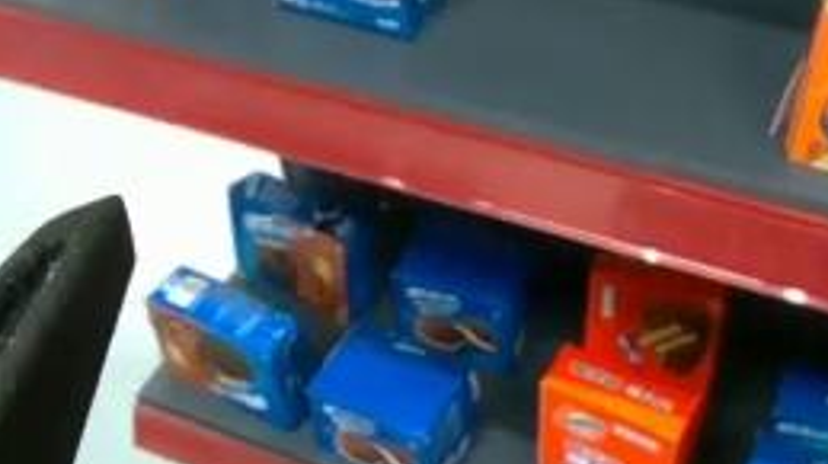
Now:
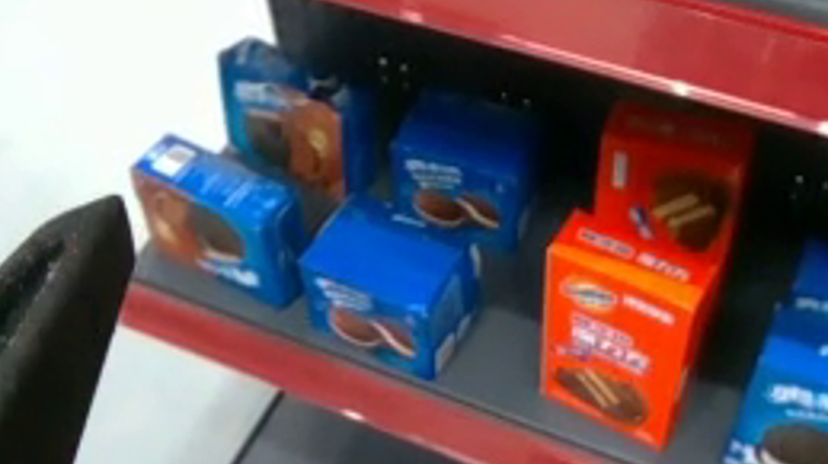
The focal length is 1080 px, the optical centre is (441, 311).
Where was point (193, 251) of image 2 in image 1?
[204, 376]
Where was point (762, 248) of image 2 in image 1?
[743, 375]
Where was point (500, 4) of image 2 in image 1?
[492, 179]
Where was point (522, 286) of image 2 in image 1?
[519, 408]
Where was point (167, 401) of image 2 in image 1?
out of view
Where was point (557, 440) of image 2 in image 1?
out of view
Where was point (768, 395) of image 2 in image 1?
out of view
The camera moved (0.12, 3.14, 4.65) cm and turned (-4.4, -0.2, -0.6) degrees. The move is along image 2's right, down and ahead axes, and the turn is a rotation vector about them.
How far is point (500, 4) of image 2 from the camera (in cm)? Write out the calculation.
Match in image 1: (492, 179)
Lens distortion: small
With the camera's turn undone = (492, 179) rotated by (4.4, 0.2, 0.6) degrees = (498, 94)
Shift in y = 94 − 4 = 90 px
Pixels from centre = 94 − 311 = -217 px
Depth = (focal length × move down − pixels from centre × move ahead) / shift = (1080 × 3.14 − (-217) × 4.65) / 90 = (3391.2 − (-1009.05)) / 90 = 4400.25 / 90 = 48.9 cm
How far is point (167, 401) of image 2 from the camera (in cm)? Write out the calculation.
Match in image 1: out of view, so can't triangulate
Depth by eye ≈ 136.9 cm
